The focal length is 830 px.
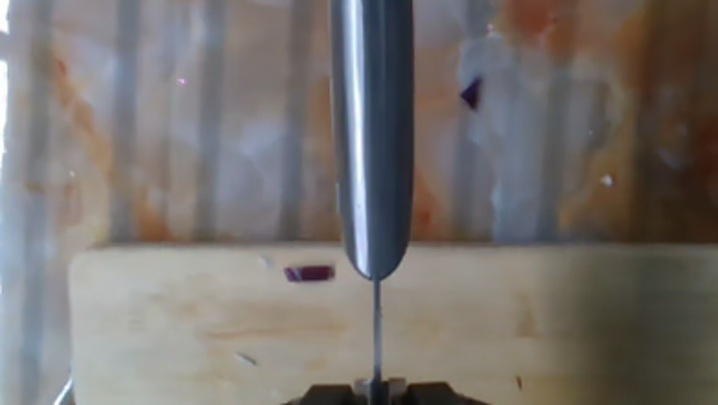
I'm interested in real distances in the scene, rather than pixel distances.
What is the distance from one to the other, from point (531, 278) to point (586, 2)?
12.5 centimetres

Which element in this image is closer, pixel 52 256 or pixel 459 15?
pixel 459 15

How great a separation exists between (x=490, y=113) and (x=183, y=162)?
144 millimetres

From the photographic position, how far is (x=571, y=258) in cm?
35.8

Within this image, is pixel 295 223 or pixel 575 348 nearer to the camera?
pixel 575 348

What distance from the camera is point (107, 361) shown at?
1.259 feet

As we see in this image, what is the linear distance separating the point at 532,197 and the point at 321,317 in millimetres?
110

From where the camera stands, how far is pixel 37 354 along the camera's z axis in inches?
16.05

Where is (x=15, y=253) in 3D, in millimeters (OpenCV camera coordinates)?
(-162, 24, 404)

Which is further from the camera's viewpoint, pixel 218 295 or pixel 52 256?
pixel 52 256

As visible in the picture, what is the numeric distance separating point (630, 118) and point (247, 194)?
0.178 m

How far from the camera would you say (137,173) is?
0.393 meters

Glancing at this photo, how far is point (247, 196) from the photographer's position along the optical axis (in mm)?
389

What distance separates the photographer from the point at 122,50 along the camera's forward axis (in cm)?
38.8

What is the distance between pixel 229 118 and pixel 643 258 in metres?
0.195

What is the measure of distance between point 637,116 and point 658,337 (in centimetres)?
9.7

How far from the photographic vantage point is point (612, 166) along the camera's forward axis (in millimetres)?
370

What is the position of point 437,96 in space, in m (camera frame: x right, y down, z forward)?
(0.036, -0.048, 0.375)

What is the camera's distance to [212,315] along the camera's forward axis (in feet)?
1.234

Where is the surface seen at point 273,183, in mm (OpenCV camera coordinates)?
(-40, -9, 387)

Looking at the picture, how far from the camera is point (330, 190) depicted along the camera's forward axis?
1.262ft
